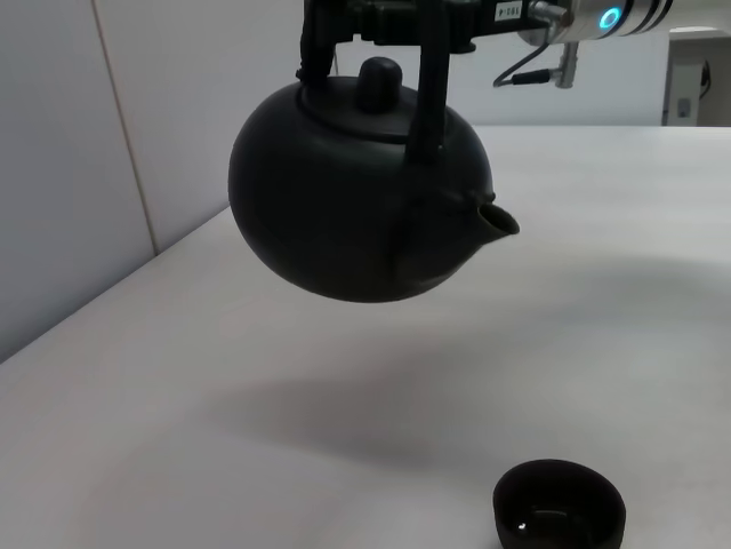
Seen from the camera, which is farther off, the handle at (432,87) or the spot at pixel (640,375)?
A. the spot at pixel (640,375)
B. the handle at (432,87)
A
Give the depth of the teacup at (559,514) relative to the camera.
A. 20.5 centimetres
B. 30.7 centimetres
B
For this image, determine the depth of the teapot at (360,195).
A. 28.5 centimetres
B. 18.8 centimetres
A
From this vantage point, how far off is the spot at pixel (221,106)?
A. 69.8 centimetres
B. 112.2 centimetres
A
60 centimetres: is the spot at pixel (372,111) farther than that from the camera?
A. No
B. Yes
A
